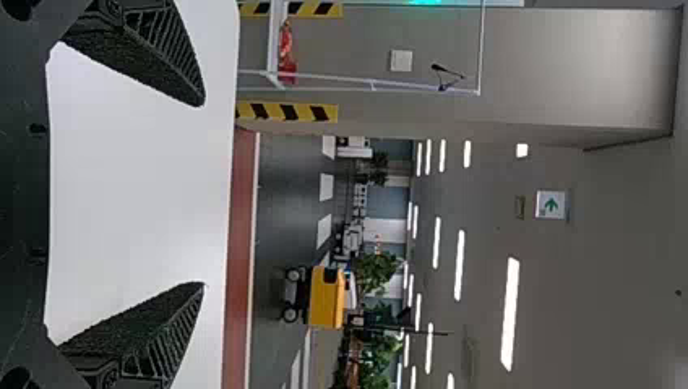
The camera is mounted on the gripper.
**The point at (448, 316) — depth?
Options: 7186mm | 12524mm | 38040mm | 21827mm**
7186mm

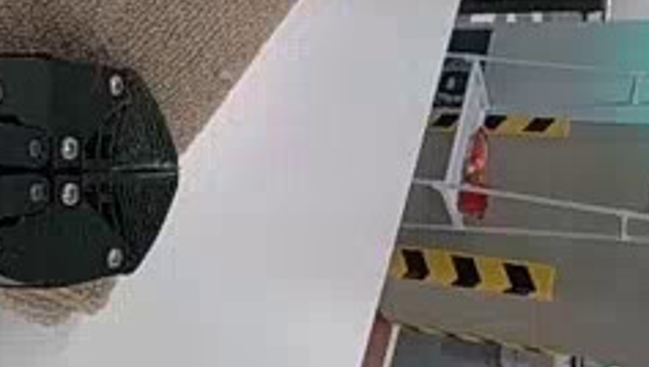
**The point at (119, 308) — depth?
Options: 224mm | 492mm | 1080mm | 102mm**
224mm

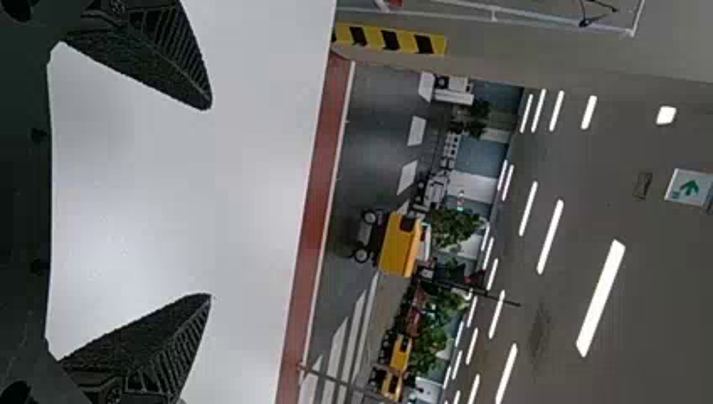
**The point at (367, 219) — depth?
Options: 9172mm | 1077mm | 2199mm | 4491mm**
4491mm

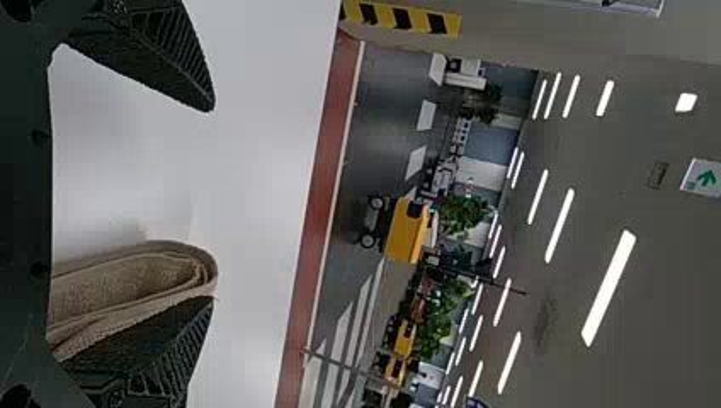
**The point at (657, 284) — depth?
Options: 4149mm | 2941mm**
2941mm

